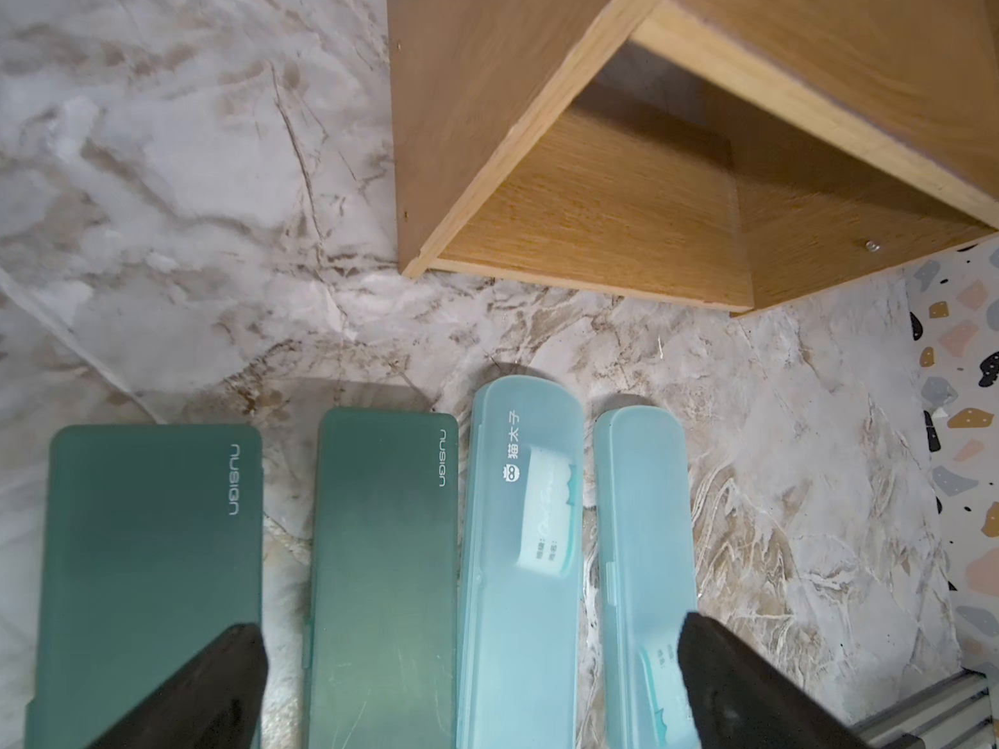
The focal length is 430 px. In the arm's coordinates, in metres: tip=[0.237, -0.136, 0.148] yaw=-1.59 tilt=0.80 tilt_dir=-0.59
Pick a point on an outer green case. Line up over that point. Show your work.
Outer green case: pixel (379, 626)
Where the gripper would land: (352, 560)
Gap right in the image ≈ 0.015 m
Gap up in the image ≈ -0.028 m
Image right, in the arm's axes = (cos(yaw), sin(yaw)) = (cos(-1.59), sin(-1.59)) = (-0.019, -1.000)
Image up, in the arm's axes = (-sin(yaw), cos(yaw)) = (1.000, -0.019)
Move = gap right · image right + gap up · image up = 0.015 · (-0.019, -1.000) + (-0.028) · (1.000, -0.019) = (-0.028, -0.014) m
Target = tip + move = (0.237, -0.136) + (-0.028, -0.014) = (0.209, -0.150) m
Length of the move = √((-0.028)² + (-0.014)²) = 0.031 m
Lined up already (within 0.02 m)? 0.031 ≥ 0.02, so no
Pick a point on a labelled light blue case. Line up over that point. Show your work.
Labelled light blue case: pixel (649, 586)
Where the gripper would land: (352, 560)
Gap right in the image ≈ 0.195 m
Gap up in the image ≈ -0.032 m
Image right, in the arm's axes = (cos(yaw), sin(yaw)) = (cos(-1.59), sin(-1.59)) = (-0.019, -1.000)
Image up, in the arm's axes = (-sin(yaw), cos(yaw)) = (1.000, -0.019)
Move = gap right · image right + gap up · image up = 0.195 · (-0.019, -1.000) + (-0.032) · (1.000, -0.019) = (-0.036, -0.194) m
Target = tip + move = (0.237, -0.136) + (-0.036, -0.194) = (0.201, -0.330) m
Length of the move = √((-0.036)² + (-0.194)²) = 0.197 m
Lined up already (within 0.02 m)? 0.197 ≥ 0.02, so no
